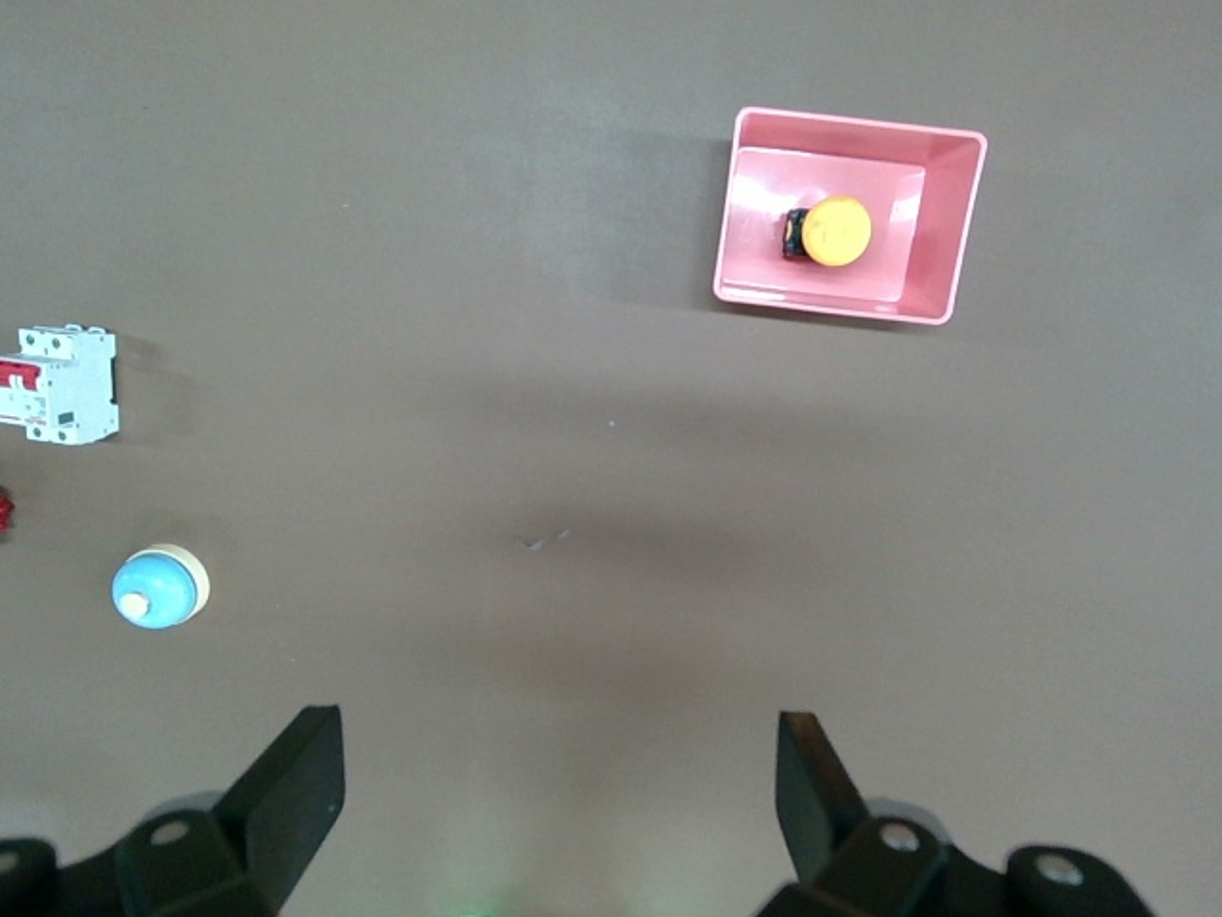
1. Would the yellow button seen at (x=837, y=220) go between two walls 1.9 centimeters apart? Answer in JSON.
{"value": false}
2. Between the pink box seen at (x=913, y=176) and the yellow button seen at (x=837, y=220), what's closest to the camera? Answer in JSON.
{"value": "yellow button"}
